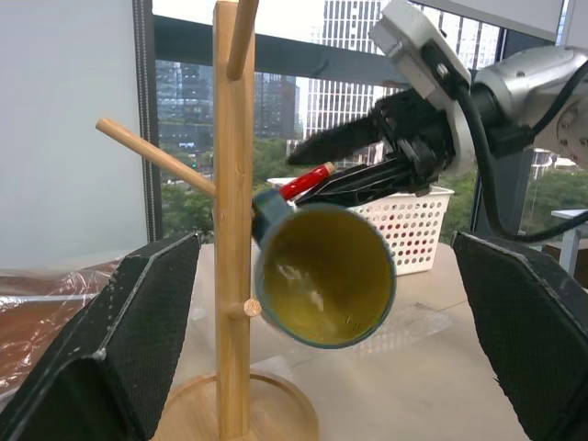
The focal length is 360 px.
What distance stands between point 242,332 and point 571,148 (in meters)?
0.244

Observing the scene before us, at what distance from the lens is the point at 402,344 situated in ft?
1.298

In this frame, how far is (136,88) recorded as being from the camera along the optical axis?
0.681 metres

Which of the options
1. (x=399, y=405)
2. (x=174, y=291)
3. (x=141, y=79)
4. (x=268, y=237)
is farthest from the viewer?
(x=141, y=79)

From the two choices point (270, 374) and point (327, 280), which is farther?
point (270, 374)

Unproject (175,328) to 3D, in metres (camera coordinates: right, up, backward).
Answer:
(-0.027, -0.024, -0.083)

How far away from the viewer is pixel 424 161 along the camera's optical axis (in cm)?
22.7

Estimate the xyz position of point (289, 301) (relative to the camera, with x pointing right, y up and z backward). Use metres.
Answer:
(-0.002, -0.048, -0.217)

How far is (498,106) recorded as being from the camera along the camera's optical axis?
0.232m

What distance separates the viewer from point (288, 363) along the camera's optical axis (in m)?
0.356

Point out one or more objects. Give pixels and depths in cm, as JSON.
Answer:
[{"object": "red peg", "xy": [307, 180], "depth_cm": 21.4}]

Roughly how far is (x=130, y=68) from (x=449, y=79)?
64.7cm

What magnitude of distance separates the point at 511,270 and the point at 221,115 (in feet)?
0.543

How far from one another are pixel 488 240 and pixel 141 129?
73.0 cm

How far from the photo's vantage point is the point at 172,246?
0.277ft

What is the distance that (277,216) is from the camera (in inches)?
8.27

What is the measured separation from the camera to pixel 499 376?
0.259 feet

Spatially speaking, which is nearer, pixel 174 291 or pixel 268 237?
pixel 174 291
